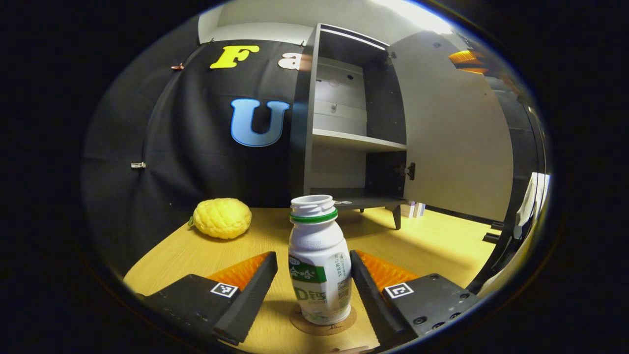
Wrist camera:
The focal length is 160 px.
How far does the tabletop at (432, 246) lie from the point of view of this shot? 34.6cm
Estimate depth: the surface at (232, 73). 63.3cm
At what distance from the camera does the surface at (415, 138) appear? 43.2cm
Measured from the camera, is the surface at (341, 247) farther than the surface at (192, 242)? no
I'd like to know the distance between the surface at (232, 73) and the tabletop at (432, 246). 130.2cm
